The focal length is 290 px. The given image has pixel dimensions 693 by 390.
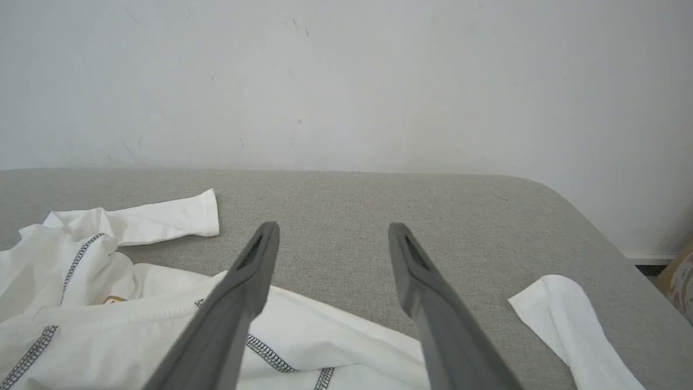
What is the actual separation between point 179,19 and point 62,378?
1.686 ft

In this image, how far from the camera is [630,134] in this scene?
1.830ft

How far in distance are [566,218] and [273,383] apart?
41.7cm

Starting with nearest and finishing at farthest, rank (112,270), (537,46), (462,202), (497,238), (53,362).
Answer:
(53,362), (112,270), (497,238), (462,202), (537,46)

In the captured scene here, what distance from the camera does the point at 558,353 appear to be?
225 mm

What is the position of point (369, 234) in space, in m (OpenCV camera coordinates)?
(0.026, 0.046, 0.335)

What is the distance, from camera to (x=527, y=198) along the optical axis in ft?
1.435

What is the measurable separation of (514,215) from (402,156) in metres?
0.259

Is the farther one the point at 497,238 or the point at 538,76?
the point at 538,76

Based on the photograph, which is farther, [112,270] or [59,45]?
[59,45]

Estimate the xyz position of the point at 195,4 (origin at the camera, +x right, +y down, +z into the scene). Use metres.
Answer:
(-0.247, -0.309, 0.449)

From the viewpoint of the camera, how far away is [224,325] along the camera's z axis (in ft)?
0.222

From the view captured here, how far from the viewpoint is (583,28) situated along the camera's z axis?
45.2 centimetres

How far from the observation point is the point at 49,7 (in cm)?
45.0

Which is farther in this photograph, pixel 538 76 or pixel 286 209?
pixel 538 76

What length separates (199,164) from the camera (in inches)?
24.66

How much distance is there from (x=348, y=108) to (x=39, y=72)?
0.616 metres

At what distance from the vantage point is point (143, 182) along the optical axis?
16.93 inches

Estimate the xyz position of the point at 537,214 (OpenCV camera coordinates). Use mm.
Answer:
(261, 26, 401)

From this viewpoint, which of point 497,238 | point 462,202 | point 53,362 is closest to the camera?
point 53,362

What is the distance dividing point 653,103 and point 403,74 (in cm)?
46.6

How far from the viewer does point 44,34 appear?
0.475 m

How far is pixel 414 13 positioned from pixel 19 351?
22.95 inches
